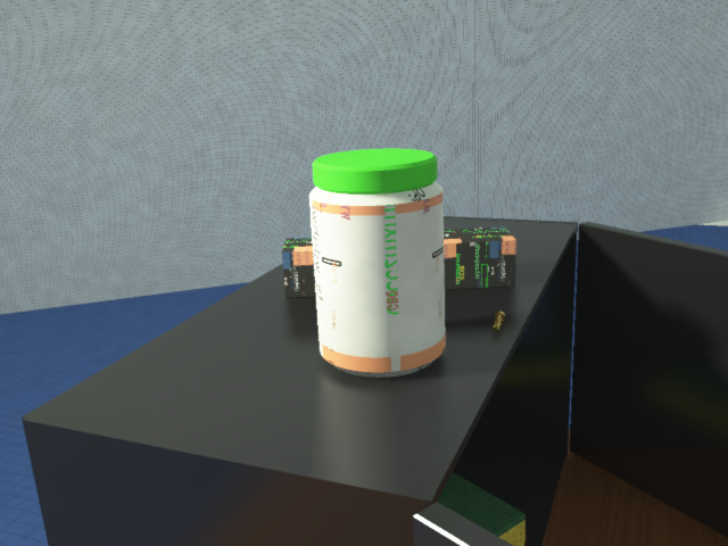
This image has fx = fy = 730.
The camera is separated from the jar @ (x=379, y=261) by 39.3 centimeters.
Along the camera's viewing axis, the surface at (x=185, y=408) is 39.5 centimeters out.
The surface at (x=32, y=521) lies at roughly 199.6 centimeters from the camera.
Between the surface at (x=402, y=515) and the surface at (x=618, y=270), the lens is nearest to the surface at (x=402, y=515).
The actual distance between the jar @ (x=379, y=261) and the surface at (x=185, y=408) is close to 13.2 centimeters.
